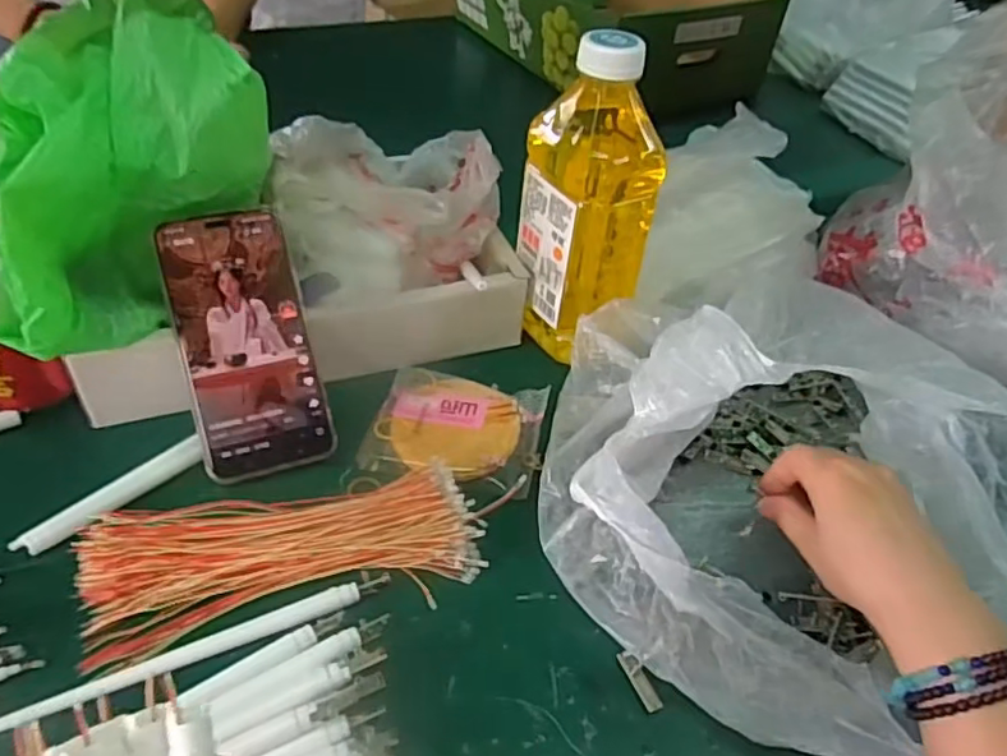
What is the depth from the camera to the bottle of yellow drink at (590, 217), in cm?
50.3
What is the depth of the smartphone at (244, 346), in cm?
44.9
